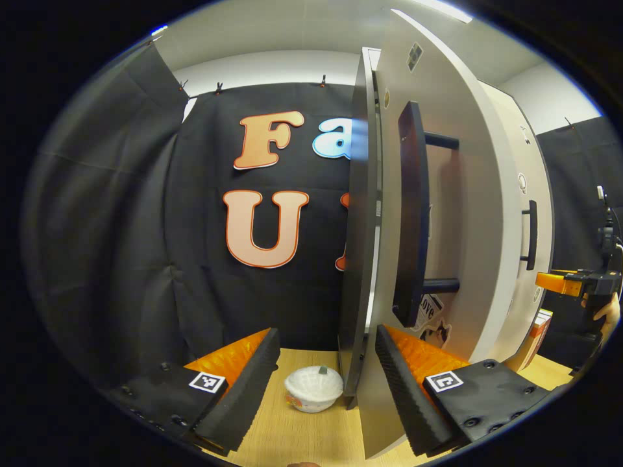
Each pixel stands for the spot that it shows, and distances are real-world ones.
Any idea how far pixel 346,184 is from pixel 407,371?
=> ~69.8cm
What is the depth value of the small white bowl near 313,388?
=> I'd say 34.6cm.
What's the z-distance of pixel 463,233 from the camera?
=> It's about 11.5cm away.
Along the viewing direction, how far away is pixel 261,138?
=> I'd say 71.0cm.
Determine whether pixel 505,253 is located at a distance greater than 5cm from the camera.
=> yes
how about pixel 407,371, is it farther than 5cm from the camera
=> yes
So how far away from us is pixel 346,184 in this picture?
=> Estimated at 71.0cm.
